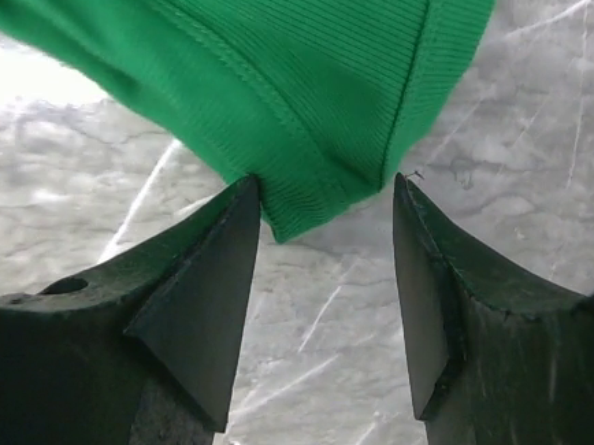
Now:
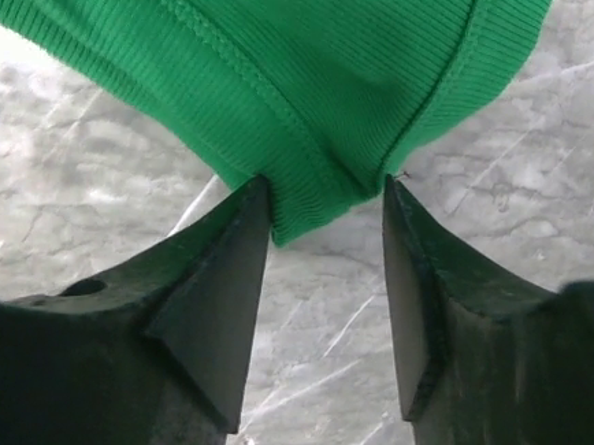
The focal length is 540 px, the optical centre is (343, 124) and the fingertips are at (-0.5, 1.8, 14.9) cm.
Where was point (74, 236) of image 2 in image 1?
[27, 236]
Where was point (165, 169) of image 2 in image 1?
[105, 164]
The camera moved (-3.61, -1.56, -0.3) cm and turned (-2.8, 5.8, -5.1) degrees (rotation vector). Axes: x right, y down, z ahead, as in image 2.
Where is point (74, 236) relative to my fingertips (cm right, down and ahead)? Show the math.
In image 1: (27, 236)
Lens distortion: small
Without the rotation = (27, 236) rotated by (2.8, -5.8, 5.1) degrees = (-57, 183)
Shift in x = -57 - 74 = -131 px
Pixels from centre = -57 - 343 = -400 px
Depth = (focal length * move right - pixels from centre * move ahead) / shift = (540 * (-3.61) - (-400) * (-0.3)) / (-131) = (-1949.4 - 120) / (-131) = -2069.4 / (-131) = 15.8 cm
Right of the camera = (x - centre x) * depth / focal length = (74 - 343) * 15.8 / 540 = -7.9 cm
Down from the camera = (y - centre y) * depth / focal length = (236 - 124) * 15.8 / 540 = 3.3 cm
From the fingertips = (right, down, depth) - fingertips = (-7.9, 3.3, 15.8) - (-0.5, 1.8, 14.9) = (-7.4, 1.5, 0.9) cm
Between the fingers? no
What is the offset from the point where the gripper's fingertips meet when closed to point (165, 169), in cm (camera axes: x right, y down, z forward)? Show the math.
In image 1: (105, 164)
Lens distortion: small
Without the rotation = (105, 164) rotated by (2.8, -5.8, 5.1) degrees = (35, 114)
Shift in x = 35 - 165 = -130 px
Pixels from centre = 35 - 343 = -308 px
Depth = (focal length * move right - pixels from centre * move ahead) / shift = (540 * (-3.61) - (-308) * (-0.3)) / (-130) = (-1949.4 - 92.4) / (-130) = -2041.8 / (-130) = 15.7 cm
Right of the camera = (x - centre x) * depth / focal length = (165 - 343) * 15.7 / 540 = -5.2 cm
Down from the camera = (y - centre y) * depth / focal length = (169 - 124) * 15.7 / 540 = 1.3 cm
From the fingertips = (right, down, depth) - fingertips = (-5.2, 1.3, 15.7) - (-0.5, 1.8, 14.9) = (-4.7, -0.5, 0.8) cm
Between the fingers? maybe
